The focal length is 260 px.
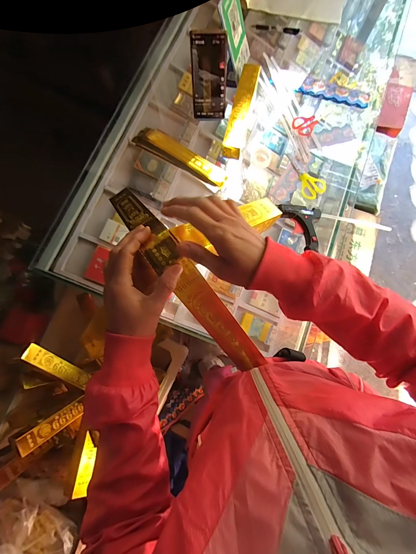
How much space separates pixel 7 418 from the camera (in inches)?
28.55

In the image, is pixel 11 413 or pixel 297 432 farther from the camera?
pixel 11 413

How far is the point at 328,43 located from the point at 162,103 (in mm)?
597

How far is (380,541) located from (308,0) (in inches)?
41.37

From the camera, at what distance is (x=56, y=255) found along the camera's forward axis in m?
0.58

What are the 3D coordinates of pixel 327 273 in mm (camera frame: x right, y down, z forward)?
(129, -4, 277)

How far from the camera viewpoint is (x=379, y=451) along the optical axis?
17.7 centimetres

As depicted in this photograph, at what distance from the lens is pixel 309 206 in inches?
30.14

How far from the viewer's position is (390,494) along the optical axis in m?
0.17

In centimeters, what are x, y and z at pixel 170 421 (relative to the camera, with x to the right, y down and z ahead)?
(-14.2, 55.7, 98.8)

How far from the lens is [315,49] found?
80.8 centimetres

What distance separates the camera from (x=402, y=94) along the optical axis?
881mm

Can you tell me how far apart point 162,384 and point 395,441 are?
778 millimetres

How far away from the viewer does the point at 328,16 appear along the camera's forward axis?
2.169ft

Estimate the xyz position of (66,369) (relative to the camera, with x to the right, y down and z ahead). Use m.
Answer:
(-0.372, 0.244, 0.678)

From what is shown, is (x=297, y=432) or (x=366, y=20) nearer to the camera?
(x=297, y=432)

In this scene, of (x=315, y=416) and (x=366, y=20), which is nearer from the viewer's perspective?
(x=315, y=416)

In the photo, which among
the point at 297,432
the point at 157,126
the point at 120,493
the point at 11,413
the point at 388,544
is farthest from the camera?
the point at 11,413

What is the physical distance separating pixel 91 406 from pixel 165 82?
0.77 meters

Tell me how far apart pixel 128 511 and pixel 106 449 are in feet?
0.22

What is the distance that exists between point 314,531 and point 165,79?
87.7 centimetres

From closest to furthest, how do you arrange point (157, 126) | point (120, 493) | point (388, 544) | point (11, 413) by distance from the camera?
point (388, 544) → point (120, 493) → point (157, 126) → point (11, 413)

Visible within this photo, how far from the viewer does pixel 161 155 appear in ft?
2.01
